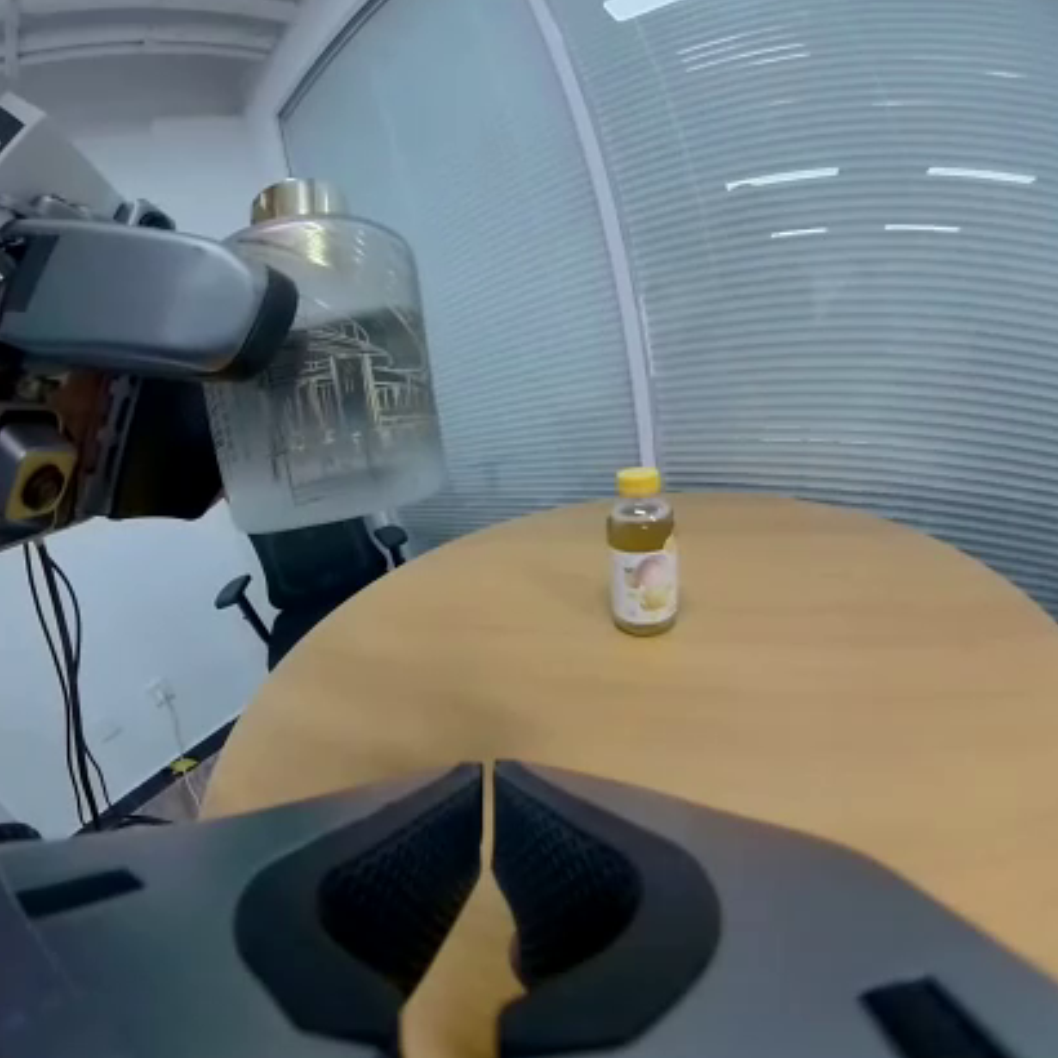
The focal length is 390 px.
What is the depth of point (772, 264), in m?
0.48
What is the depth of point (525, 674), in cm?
39.0
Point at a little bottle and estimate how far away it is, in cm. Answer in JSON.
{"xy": [636, 558], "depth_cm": 35.7}
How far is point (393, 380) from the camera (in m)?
0.09
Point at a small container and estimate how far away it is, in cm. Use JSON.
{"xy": [321, 393], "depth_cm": 7.9}
